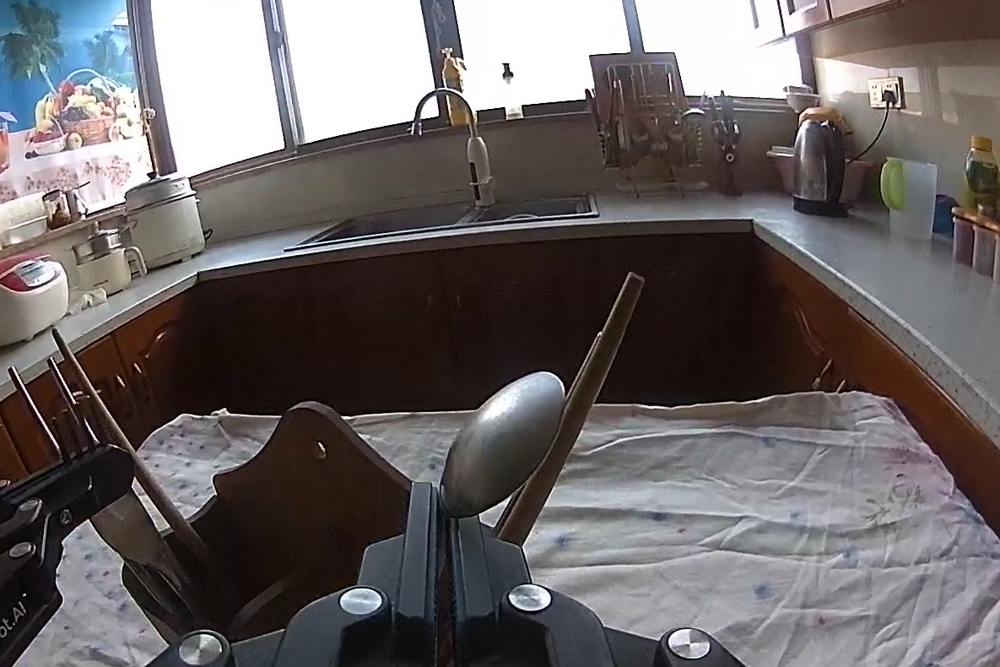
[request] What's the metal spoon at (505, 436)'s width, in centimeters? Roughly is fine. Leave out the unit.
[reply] 2
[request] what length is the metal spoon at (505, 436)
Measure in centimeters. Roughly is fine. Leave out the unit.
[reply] 4
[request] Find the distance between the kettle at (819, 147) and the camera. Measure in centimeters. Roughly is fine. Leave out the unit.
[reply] 85
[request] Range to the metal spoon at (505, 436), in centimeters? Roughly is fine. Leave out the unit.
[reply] 11
